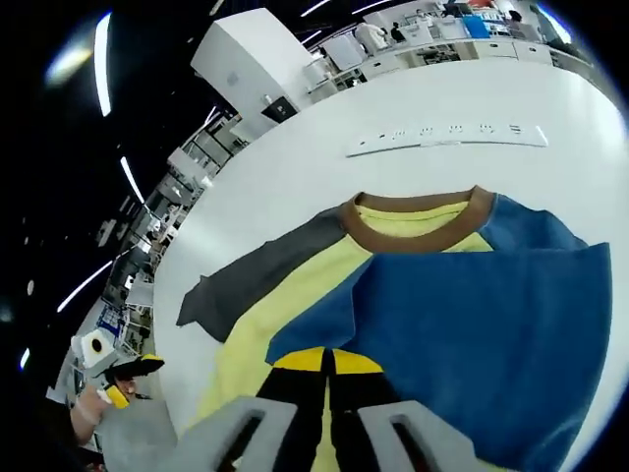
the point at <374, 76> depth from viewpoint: 141 centimetres
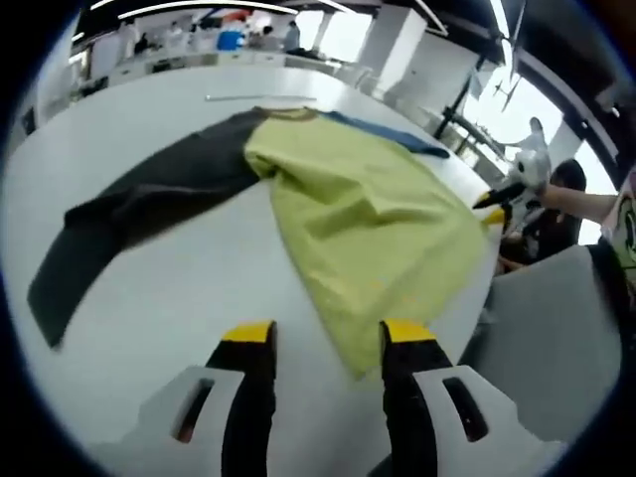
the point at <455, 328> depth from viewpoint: 17 centimetres
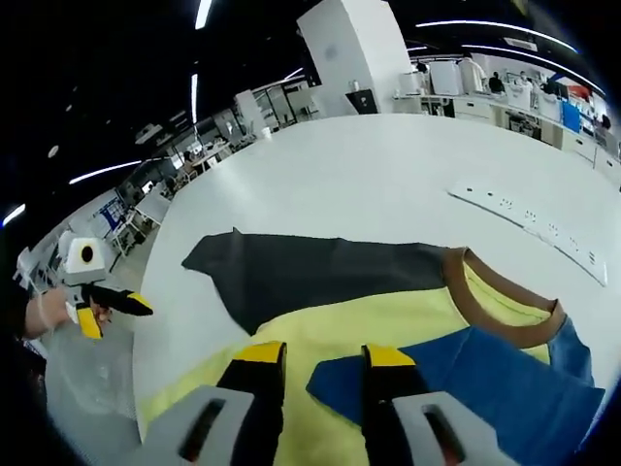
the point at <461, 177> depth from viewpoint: 27 centimetres
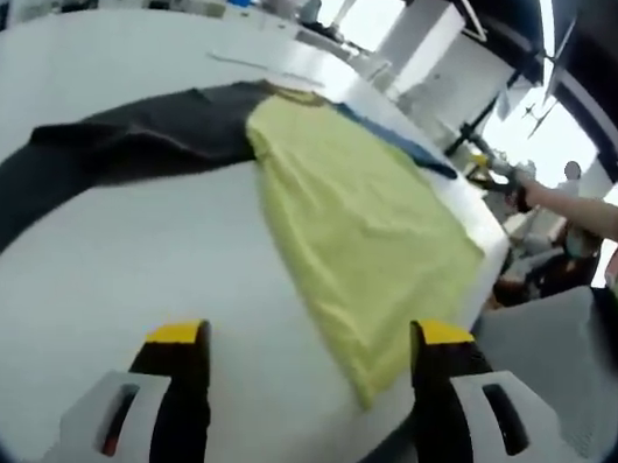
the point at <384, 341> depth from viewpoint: 17 centimetres
